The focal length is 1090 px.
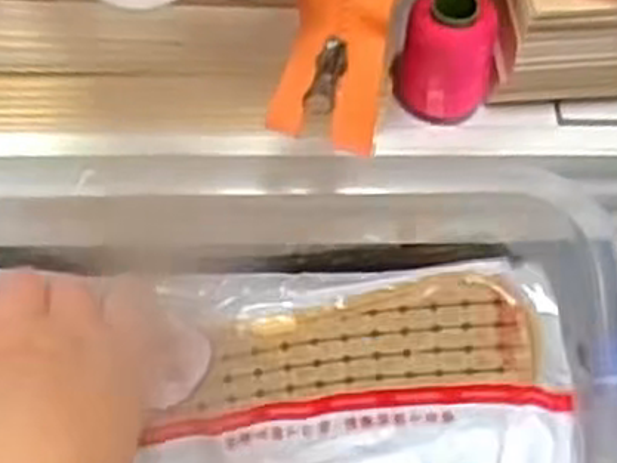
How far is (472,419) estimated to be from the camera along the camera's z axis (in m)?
0.47

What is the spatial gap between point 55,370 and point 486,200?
0.22 meters

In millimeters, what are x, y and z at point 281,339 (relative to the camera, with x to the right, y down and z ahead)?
(-12, 48, 477)

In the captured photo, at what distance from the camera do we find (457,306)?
46.8 cm

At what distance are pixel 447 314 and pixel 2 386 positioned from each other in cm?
19.0

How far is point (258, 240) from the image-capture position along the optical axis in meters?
0.53

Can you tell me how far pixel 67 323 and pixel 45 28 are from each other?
115 millimetres

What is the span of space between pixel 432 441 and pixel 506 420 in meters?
0.04

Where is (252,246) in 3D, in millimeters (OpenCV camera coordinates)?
(-28, 7, 533)

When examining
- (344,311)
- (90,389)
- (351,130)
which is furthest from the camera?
(344,311)

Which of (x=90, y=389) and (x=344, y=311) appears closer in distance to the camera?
(x=90, y=389)

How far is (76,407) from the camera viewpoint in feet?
1.27

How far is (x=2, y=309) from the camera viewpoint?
0.43m

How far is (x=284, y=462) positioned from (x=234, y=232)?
115 millimetres

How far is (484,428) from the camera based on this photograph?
472 mm

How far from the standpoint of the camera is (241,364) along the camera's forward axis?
1.563ft

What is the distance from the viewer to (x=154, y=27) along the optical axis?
39.6 centimetres

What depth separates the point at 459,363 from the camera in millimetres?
472

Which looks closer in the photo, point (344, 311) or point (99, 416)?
point (99, 416)

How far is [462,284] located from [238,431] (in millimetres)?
120

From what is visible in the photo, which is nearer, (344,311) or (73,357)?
(73,357)

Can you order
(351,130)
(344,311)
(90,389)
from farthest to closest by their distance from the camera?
(344,311), (90,389), (351,130)

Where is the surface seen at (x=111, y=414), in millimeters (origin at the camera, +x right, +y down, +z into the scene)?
(-74, 69, 405)
